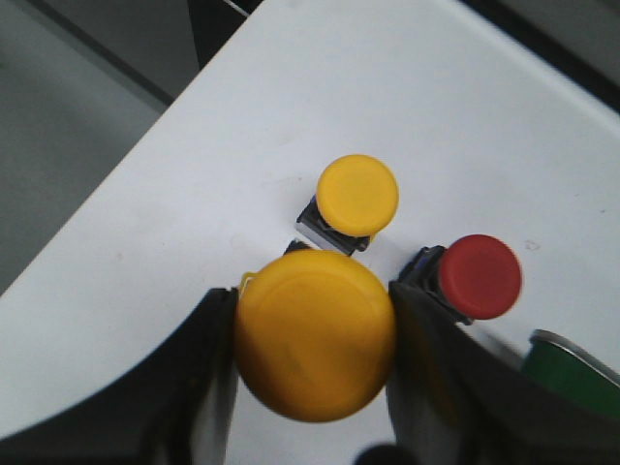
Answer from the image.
If the picture were gradually cropped from its left side, which of the red button at pixel (479, 266) or the yellow button at pixel (315, 326) would survive longer?
A) the yellow button
B) the red button
B) the red button
Leave the leftmost of the two items and take the other. Which one gets taken, the red button at pixel (479, 266) or the yellow button at pixel (315, 326)?
A) the yellow button
B) the red button
B) the red button
If the rule is 'grab the yellow button at pixel (315, 326) unless it is closer to the camera than the red button at pixel (479, 266)', should the yellow button at pixel (315, 326) be grabbed?
A) yes
B) no
B) no
Suppose the yellow button at pixel (315, 326) and the red button at pixel (479, 266) were shifted, keeping their distances from the camera, so it looked straight through both. Which would be at the back, the yellow button at pixel (315, 326) or the red button at pixel (479, 266)?
A) the yellow button
B) the red button
B) the red button
